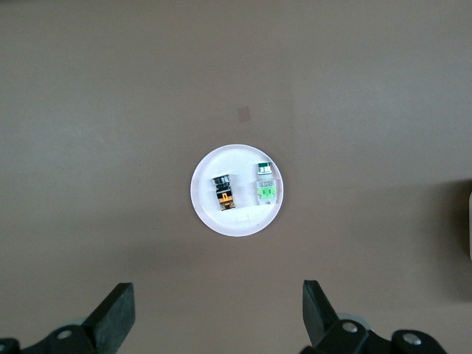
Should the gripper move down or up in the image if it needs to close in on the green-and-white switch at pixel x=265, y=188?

up

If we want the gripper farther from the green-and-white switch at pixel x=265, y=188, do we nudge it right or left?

left

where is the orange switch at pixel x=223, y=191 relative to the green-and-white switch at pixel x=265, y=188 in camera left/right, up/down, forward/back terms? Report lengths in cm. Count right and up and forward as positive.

[-8.3, -0.6, -0.1]

